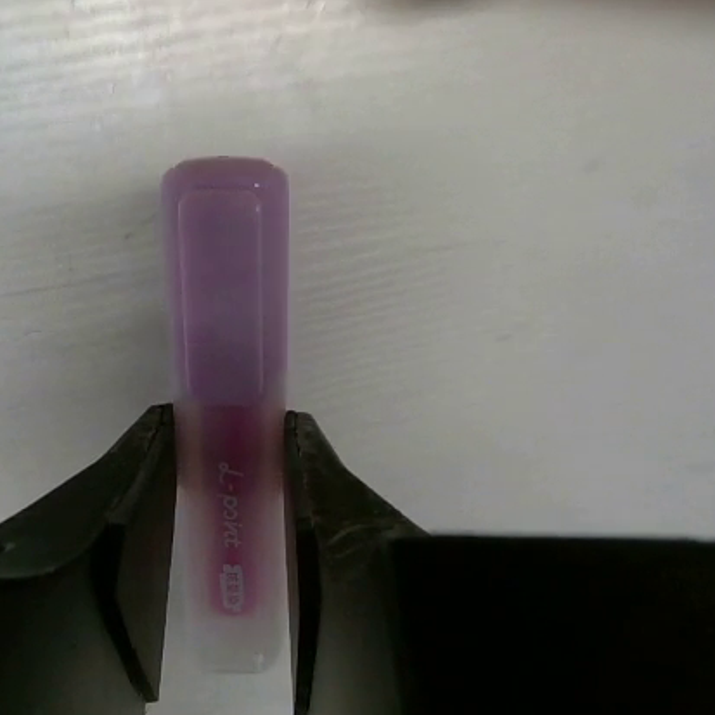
Estimate the pink marker's real width, not how big it looks in the image. In millimeters, please. Leave out the unit.
Answer: 22
Distance of the pink marker from the lens in millimeters? Leave out the unit.
Answer: 128
